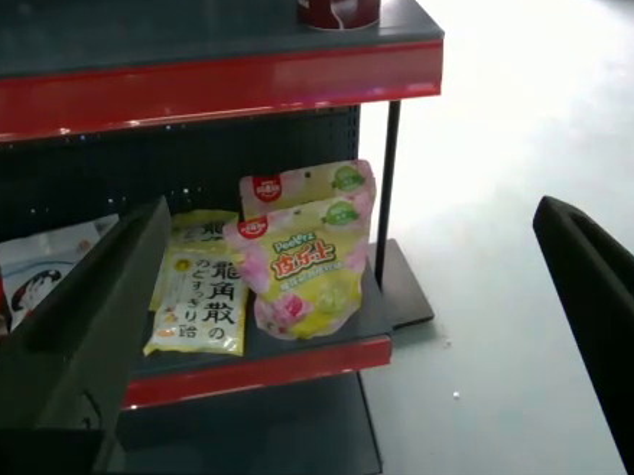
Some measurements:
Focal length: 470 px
camera depth of the spot at (103, 87): 0.321 m
the spot at (296, 160) z distance from camera: 0.816 m
camera depth of the spot at (171, 28): 0.366 m
